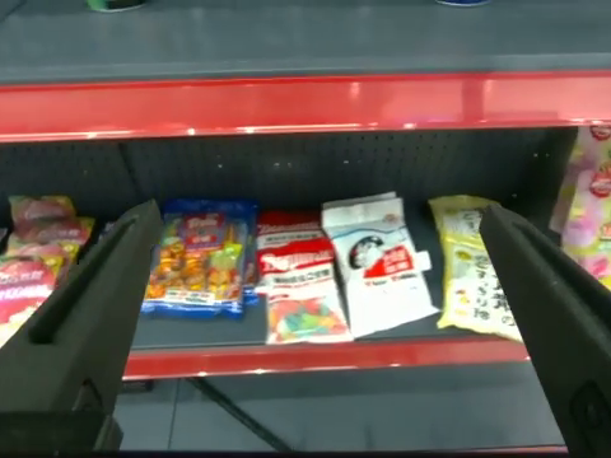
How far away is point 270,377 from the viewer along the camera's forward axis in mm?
966

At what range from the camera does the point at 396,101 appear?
0.312m

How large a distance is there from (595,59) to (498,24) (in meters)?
0.091

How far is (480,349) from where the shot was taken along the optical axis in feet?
2.039

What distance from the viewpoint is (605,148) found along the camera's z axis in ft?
2.264

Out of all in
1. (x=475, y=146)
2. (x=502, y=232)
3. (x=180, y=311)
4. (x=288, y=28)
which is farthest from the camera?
(x=475, y=146)

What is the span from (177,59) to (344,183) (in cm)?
48.5

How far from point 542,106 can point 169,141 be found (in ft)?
1.787

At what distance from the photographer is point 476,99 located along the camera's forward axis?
12.36 inches

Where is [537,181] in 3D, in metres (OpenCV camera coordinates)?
(0.436, -0.089, 0.799)

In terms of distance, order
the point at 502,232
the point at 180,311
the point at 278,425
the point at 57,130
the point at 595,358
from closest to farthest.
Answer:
the point at 595,358 → the point at 502,232 → the point at 57,130 → the point at 180,311 → the point at 278,425

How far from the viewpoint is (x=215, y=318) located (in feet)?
2.046

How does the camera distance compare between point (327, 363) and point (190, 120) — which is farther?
point (327, 363)

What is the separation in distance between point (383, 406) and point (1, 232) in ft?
2.792

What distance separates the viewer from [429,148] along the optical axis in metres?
0.729

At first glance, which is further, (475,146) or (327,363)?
(475,146)

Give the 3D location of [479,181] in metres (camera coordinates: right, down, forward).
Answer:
(0.324, -0.088, 0.793)

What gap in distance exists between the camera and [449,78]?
31.0 centimetres

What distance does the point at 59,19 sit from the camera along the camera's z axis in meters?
0.392

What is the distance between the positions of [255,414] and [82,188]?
1.930 ft

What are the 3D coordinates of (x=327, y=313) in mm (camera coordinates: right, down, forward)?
(33, 127, 622)

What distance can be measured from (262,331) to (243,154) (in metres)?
0.297

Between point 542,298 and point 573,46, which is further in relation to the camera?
point 573,46
